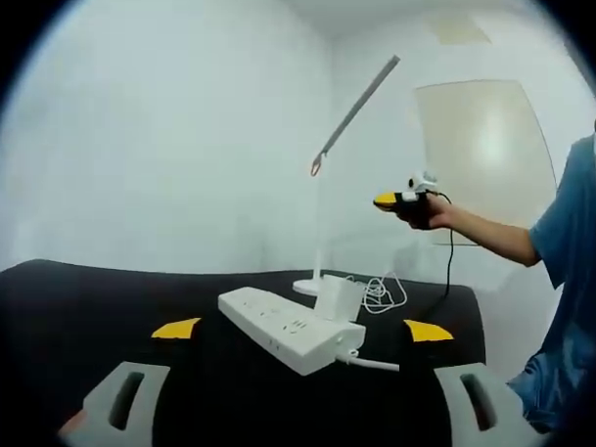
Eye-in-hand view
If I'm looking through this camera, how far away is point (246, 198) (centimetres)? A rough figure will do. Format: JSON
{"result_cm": 71}

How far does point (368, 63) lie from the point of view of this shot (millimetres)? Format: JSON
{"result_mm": 932}

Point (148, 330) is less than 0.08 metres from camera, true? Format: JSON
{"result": false}

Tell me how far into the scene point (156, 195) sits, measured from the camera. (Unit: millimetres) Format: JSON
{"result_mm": 489}

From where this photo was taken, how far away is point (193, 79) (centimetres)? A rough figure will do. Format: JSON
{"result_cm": 54}

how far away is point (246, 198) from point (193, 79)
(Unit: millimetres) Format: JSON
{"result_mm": 496}

